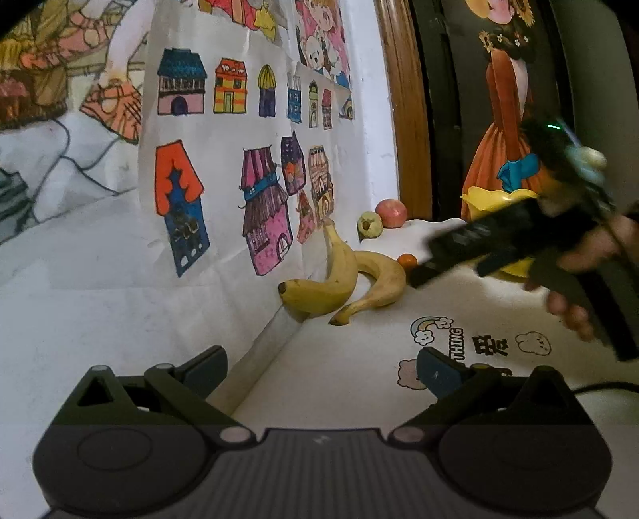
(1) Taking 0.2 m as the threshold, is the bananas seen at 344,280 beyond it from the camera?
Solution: yes
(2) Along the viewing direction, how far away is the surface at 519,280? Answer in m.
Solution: 0.349 m
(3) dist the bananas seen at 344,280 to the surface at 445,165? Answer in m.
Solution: 0.660 m
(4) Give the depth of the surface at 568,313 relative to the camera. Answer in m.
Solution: 0.165 m
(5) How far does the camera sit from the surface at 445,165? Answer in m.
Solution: 0.791 m
